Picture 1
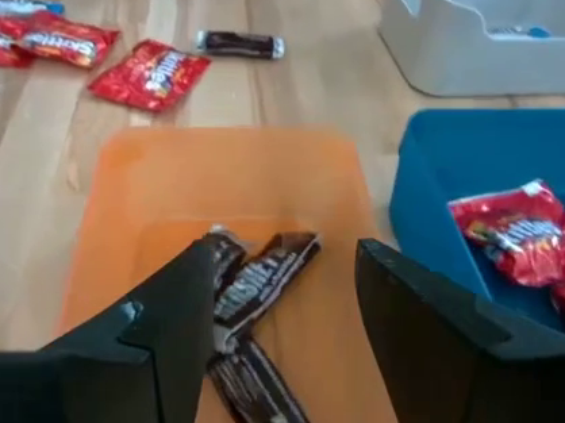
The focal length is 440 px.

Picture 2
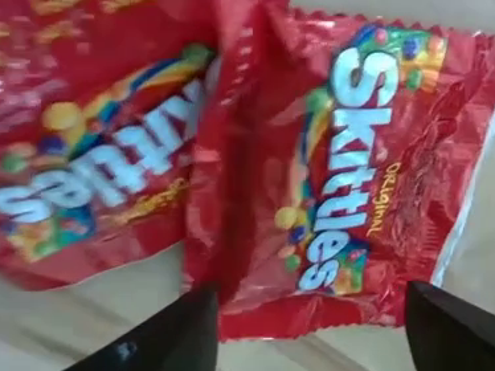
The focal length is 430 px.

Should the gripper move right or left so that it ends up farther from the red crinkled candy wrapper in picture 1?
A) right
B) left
B)

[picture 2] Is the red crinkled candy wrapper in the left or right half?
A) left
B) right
B)

